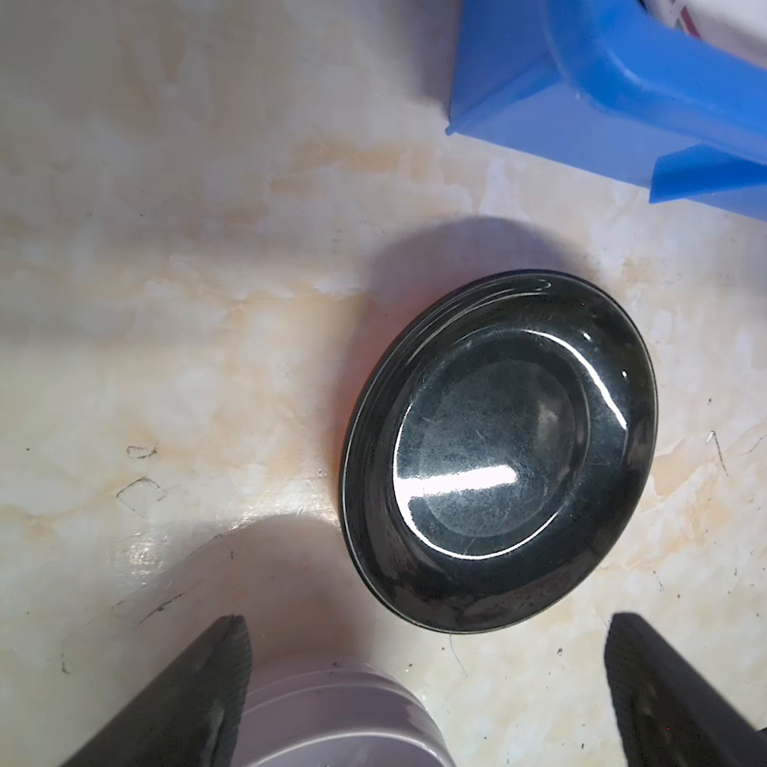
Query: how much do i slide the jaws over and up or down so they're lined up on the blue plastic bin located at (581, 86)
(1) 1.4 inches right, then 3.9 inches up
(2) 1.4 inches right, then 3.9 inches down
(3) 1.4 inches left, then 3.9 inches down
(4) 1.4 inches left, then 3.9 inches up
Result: 1
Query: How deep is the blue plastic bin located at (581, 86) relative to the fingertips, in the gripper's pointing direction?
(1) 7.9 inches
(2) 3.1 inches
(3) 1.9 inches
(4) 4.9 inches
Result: 3
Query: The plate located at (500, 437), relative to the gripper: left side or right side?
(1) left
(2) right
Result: 2
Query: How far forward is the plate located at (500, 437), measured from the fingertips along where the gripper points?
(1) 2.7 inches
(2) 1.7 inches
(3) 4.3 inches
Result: 3
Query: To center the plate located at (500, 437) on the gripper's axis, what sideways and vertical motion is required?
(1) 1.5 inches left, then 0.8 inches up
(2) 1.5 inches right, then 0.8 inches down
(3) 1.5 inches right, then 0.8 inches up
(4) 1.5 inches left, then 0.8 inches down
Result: 2
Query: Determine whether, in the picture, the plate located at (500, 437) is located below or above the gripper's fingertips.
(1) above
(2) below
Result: 1
